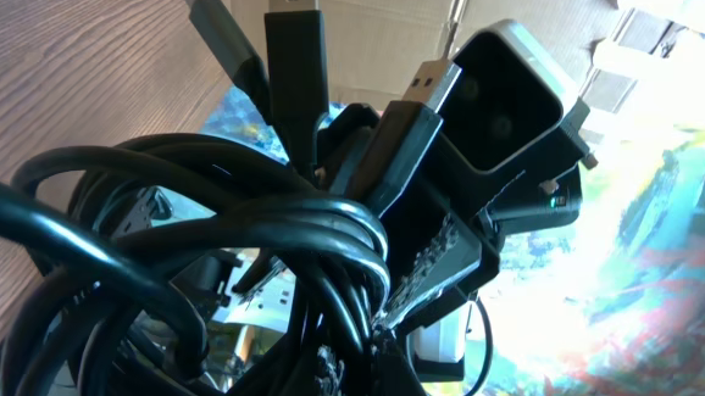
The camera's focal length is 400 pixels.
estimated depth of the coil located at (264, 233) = 0.079m
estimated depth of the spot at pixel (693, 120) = 0.862m
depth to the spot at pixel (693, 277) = 1.230m
